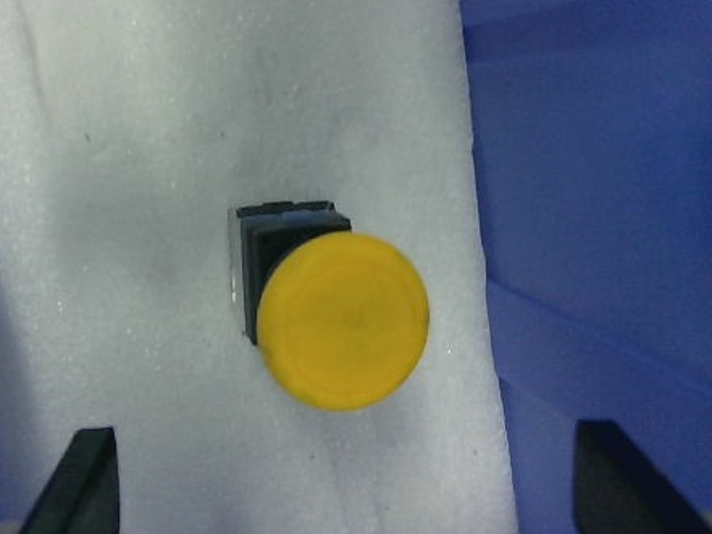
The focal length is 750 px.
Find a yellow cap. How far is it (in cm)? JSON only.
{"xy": [344, 304], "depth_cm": 15.7}
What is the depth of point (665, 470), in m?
0.177
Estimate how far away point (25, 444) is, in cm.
22.2
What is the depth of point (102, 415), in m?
0.226
